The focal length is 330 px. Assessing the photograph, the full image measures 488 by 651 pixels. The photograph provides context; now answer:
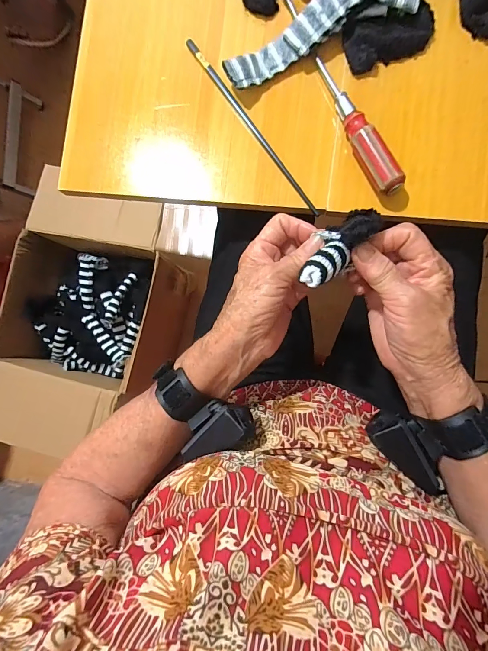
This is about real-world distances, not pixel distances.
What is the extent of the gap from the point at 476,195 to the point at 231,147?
24.5cm

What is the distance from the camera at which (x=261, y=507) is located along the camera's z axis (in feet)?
0.727

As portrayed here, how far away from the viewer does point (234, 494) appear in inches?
9.04

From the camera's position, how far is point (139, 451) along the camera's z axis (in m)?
0.290

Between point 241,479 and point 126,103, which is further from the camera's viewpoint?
point 126,103

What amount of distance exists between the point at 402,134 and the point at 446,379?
0.239m

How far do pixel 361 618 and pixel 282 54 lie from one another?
1.520 feet

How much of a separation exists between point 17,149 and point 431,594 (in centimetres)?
120.7

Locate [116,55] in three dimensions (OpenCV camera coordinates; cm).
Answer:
(-14.4, -30.4, 37.0)

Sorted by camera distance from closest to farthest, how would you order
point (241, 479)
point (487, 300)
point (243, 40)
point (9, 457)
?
1. point (241, 479)
2. point (243, 40)
3. point (487, 300)
4. point (9, 457)

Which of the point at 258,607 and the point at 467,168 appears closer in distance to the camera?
the point at 258,607

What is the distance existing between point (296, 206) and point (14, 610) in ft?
1.198

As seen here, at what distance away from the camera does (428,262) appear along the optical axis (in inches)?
10.08

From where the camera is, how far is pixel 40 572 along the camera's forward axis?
0.200 meters

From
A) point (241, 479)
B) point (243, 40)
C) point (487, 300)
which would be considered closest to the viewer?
point (241, 479)

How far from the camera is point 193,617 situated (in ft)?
0.536

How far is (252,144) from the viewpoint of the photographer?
343mm

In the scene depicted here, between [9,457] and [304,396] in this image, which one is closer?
[304,396]

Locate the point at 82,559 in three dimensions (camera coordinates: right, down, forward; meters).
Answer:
(-0.105, 0.152, 0.214)

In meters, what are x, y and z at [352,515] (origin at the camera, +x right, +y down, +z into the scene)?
(0.076, 0.133, 0.230)

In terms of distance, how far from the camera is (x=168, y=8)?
365 millimetres

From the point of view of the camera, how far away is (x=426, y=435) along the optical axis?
0.273m

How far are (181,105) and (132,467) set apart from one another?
371mm
